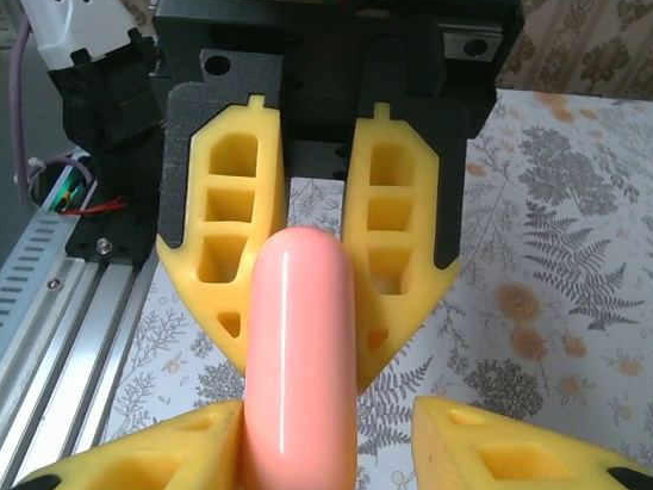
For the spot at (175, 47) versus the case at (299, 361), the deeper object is the spot at (175, 47).
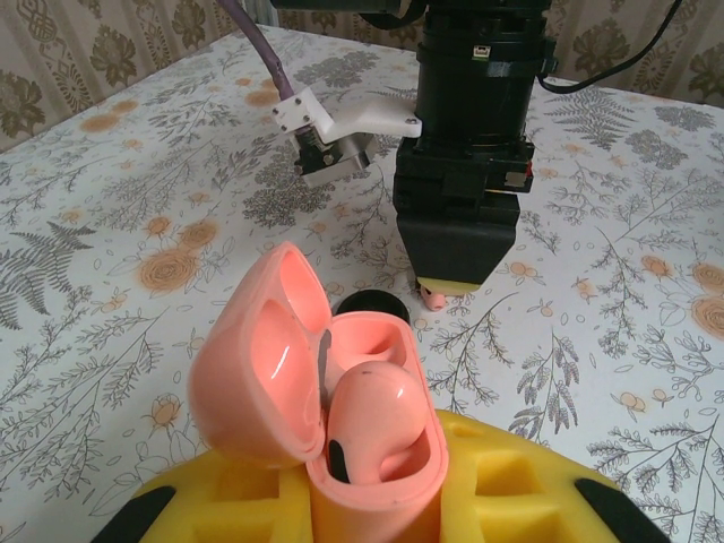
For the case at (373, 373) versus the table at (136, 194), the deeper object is the table.
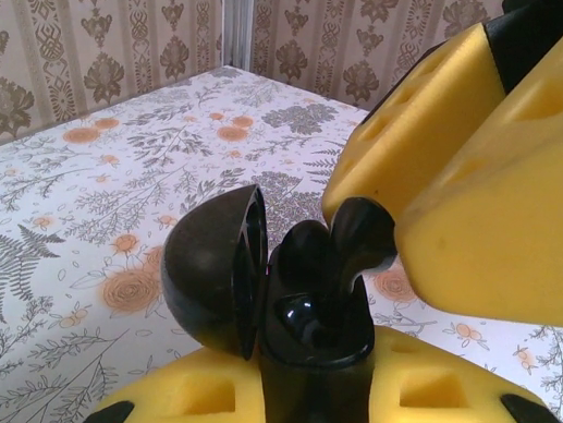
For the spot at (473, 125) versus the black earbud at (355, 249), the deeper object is the spot at (473, 125).
